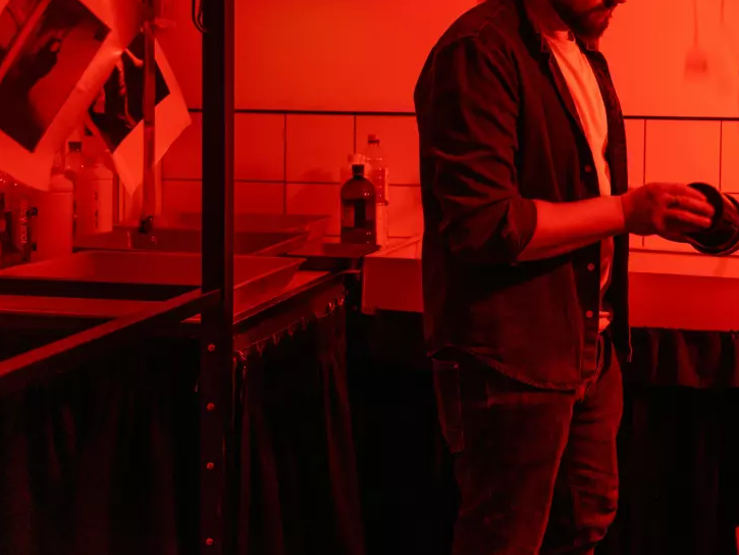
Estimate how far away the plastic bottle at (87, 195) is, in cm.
234.2
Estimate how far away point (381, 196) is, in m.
2.617
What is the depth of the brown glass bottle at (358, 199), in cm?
253.3
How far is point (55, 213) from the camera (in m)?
2.111
